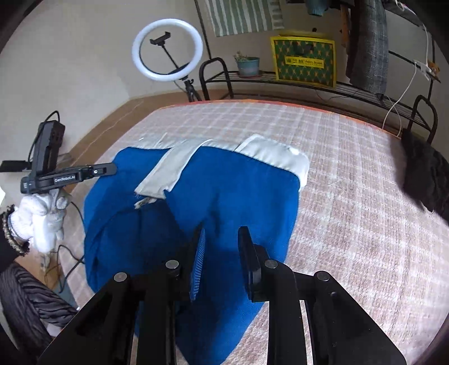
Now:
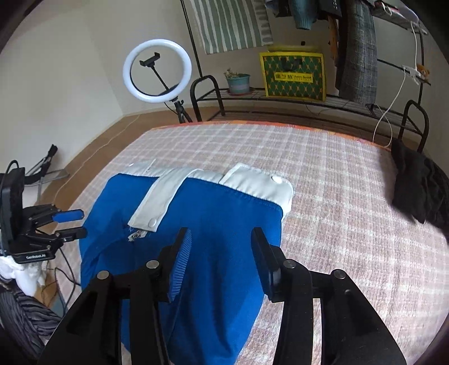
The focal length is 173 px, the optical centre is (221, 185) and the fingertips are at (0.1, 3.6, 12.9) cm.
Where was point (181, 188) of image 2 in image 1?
[195, 156]
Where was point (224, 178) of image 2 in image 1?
[240, 146]
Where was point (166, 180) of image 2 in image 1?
[179, 149]
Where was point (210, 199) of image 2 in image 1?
[225, 166]
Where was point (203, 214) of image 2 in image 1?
[218, 180]
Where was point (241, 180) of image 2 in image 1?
[258, 149]
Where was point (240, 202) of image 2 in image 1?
[256, 170]
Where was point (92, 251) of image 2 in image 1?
[95, 223]
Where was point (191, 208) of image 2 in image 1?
[205, 175]
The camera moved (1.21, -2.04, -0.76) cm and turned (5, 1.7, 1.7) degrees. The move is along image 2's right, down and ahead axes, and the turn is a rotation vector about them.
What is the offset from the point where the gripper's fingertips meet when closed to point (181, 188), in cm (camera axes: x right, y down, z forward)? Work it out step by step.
Match in image 1: (195, 156)
Lens distortion: small
With the camera's turn undone = (195, 156) rotated by (-5, -1.7, -1.7) degrees = (189, 172)
Disparity in y = 172 - 188 = -16 px
Pixels from centre = 172 - 185 = -13 px
Depth = (focal length · move down - pixels from centre · move ahead) / disparity = (173 · (-2.04) - (-13) · (-0.76)) / (-16) = (-352.92 - 9.88) / (-16) = -362.8 / (-16) = 22.7 cm
Right of the camera = (x - centre x) · depth / focal length = (181 - 221) · 22.7 / 173 = -5.2 cm
Down from the camera = (y - centre y) · depth / focal length = (188 - 185) · 22.7 / 173 = 0.4 cm
Offset = (right, down, depth) - fingertips = (-5.2, 0.4, 22.7) - (0.1, 3.6, 12.9) = (-5.3, -3.2, 9.8) cm
Between the fingers? no
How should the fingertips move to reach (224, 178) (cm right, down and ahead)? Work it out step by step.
Match in image 1: (240, 146)
Lens distortion: small
With the camera's turn undone = (240, 146) rotated by (-5, -1.7, -1.7) degrees = (234, 161)
Disparity in y = 161 - 178 = -17 px
Pixels from centre = 161 - 185 = -24 px
Depth = (focal length · move down - pixels from centre · move ahead) / disparity = (173 · (-2.04) - (-24) · (-0.76)) / (-17) = (-352.92 - 18.24) / (-17) = -371.16 / (-17) = 21.8 cm
Right of the camera = (x - centre x) · depth / focal length = (224 - 221) · 21.8 / 173 = 0.4 cm
Down from the camera = (y - centre y) · depth / focal length = (178 - 185) · 21.8 / 173 = -0.9 cm
Offset = (right, down, depth) - fingertips = (0.4, -0.9, 21.8) - (0.1, 3.6, 12.9) = (0.3, -4.5, 8.9) cm
Between the fingers? no
